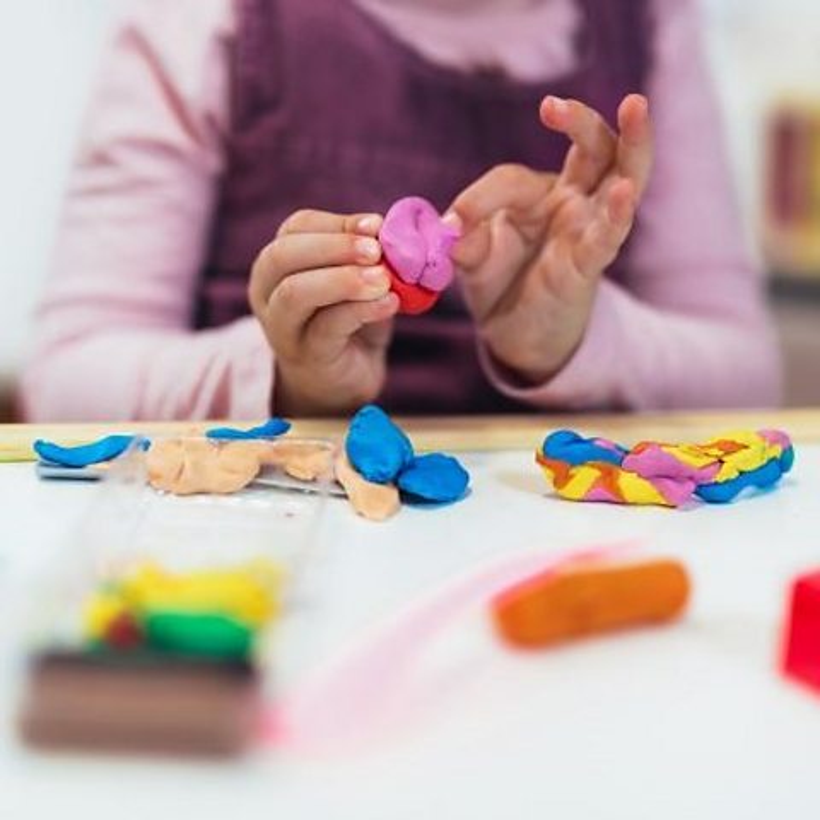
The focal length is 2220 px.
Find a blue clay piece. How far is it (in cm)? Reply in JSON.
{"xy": [84, 451], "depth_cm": 85.8}
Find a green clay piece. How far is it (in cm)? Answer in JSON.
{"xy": [199, 634], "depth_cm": 62.4}
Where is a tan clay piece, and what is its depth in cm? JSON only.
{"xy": [204, 467], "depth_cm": 82.1}
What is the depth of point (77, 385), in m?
1.074
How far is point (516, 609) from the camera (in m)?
0.694
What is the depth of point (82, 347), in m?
1.084
